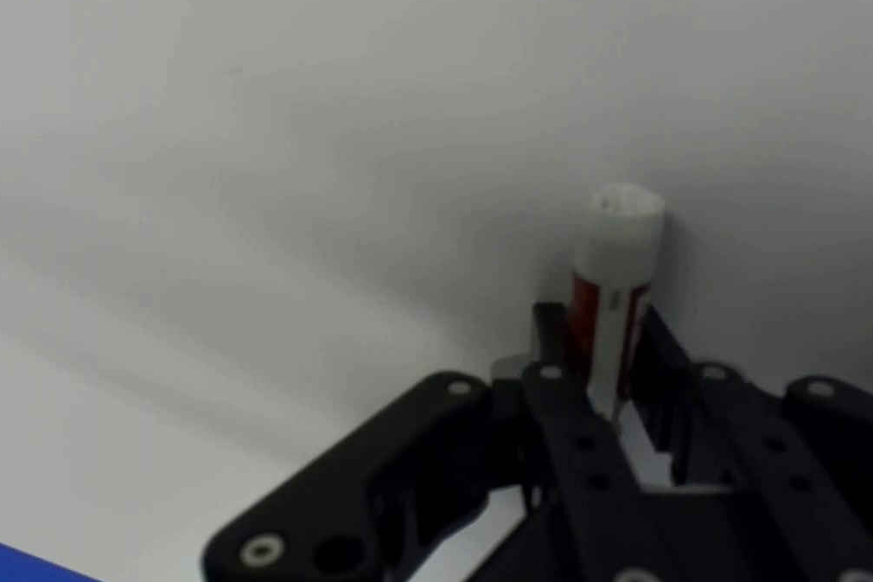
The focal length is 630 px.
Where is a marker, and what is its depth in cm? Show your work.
Position in the image: (627, 208)
Endpoints: (572, 292), (644, 307)
Size in the image = sqrt((644 - 572)^2 + (307 - 292)^2) = 74 px
True size ≈ 1.6 cm
Distance from the camera = focal length * true size / size in the image = 630 * 1.6 / 74 = 13.6 cm
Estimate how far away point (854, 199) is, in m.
0.149
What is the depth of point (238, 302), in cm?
16.6
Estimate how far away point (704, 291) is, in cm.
16.0
